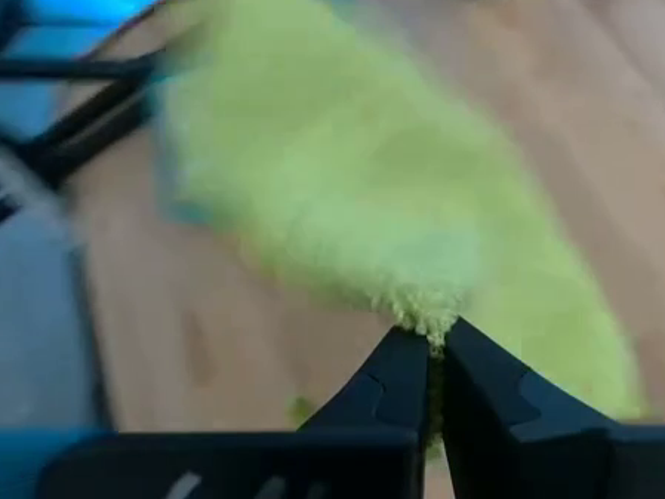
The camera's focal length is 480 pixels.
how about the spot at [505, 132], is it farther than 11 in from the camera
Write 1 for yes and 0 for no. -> 1
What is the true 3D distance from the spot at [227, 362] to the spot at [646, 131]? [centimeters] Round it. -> 44 cm.
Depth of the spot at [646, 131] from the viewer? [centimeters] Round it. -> 37 cm.
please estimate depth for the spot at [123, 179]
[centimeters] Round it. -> 62 cm.
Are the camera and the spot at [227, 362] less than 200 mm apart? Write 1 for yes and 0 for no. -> 0
